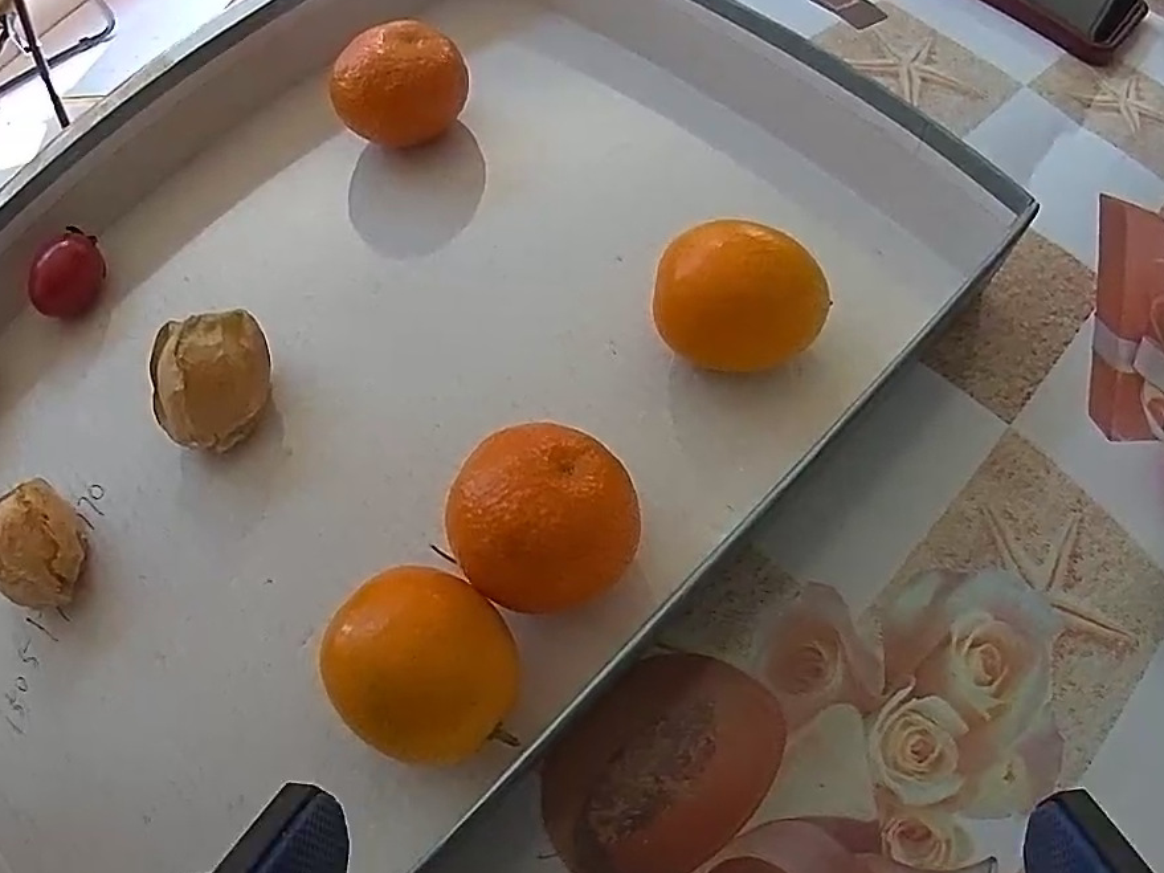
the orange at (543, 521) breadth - 3 cm
